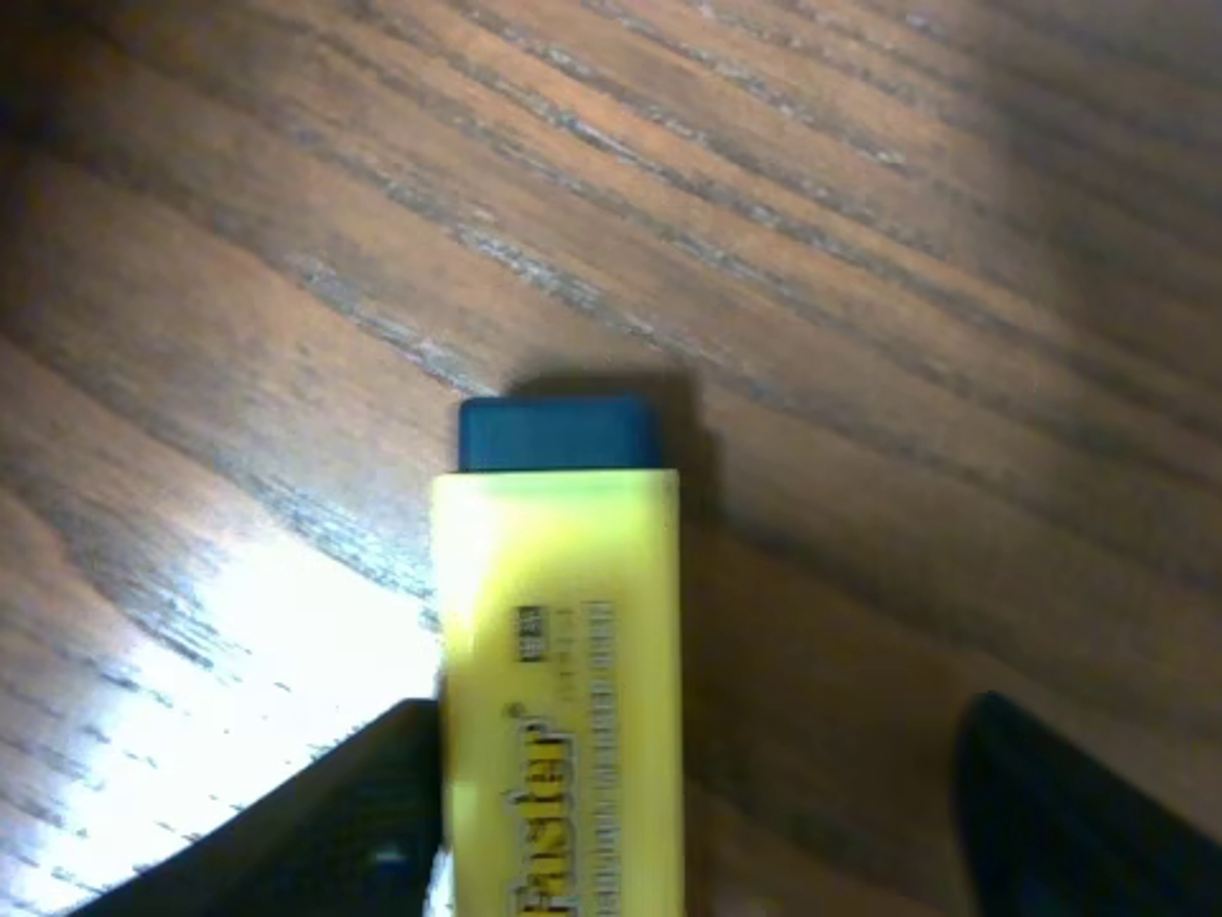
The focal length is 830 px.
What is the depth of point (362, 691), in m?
0.103
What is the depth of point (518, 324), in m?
0.105
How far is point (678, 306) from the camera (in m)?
0.105
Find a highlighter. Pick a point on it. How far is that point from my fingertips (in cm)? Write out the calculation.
Where the fingertips would meet: pixel (693, 759), depth ≈ 9.5 cm
Highlighter: pixel (553, 508), depth ≈ 9.0 cm
Forward = object depth - fingertip depth = 9.0 - 9.5 = -0.5 cm
Right of the fingertips ≈ -1.5 cm
Down from the fingertips ≈ -2.9 cm
Total distance = sqrt(forward^2 + right^2 + down^2) = sqrt((-0.5)^2 + (-1.5)^2 + (-2.9)^2) = 3.3 cm
